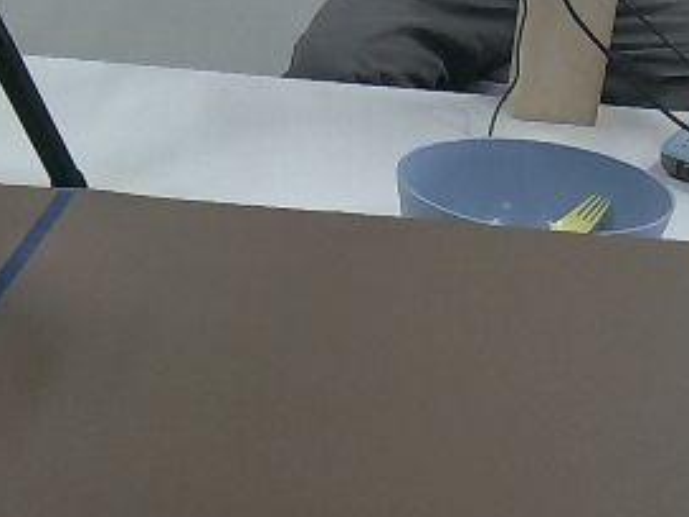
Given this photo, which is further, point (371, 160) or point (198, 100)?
point (198, 100)

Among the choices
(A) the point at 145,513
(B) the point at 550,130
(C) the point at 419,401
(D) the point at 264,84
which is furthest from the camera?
(D) the point at 264,84

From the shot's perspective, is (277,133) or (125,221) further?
(277,133)

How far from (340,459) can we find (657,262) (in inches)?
11.82

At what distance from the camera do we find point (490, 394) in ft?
1.77

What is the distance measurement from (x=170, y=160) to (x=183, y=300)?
0.53m

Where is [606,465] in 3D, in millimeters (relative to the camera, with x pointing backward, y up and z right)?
(-492, -87, 112)

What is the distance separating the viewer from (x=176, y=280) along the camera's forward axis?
0.63 m

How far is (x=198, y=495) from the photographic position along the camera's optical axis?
452mm

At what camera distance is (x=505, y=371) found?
22.15 inches

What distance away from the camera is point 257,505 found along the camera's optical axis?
1.473 feet

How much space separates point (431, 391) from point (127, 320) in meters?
0.16

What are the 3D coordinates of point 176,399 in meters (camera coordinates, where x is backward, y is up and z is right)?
(-0.518, -0.062, -0.074)

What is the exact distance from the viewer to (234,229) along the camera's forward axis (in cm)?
70.1

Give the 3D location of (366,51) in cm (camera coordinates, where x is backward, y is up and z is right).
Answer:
(-145.3, 24.5, 2.7)

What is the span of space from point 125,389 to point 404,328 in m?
0.15

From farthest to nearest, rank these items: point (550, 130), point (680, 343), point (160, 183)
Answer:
point (550, 130) → point (160, 183) → point (680, 343)

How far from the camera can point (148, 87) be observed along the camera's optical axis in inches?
52.54

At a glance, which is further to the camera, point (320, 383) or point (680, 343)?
point (680, 343)

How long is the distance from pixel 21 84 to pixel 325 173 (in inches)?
11.75

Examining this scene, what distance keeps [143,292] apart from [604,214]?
40.4cm

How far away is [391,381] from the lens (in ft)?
1.80

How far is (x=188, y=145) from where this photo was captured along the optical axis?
45.89 inches
